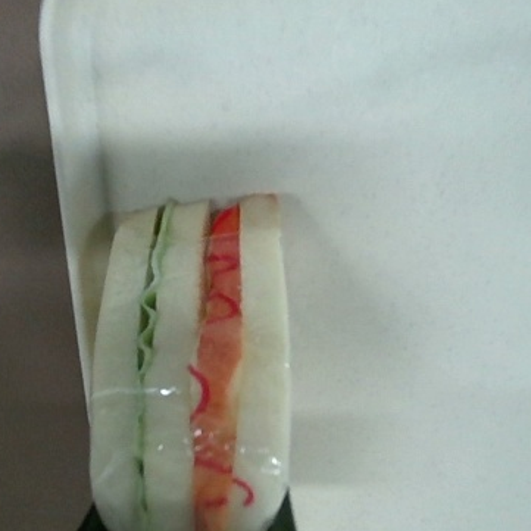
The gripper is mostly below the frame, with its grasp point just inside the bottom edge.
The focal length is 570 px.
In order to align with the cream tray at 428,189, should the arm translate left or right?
Confirmed: right.
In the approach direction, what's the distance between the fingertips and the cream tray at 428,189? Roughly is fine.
The cream tray at 428,189 is 0.02 m ahead.
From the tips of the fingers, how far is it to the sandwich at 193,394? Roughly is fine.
Around 0.05 m, I'd say.
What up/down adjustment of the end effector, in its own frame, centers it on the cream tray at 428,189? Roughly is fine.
Shift 0.09 m up.
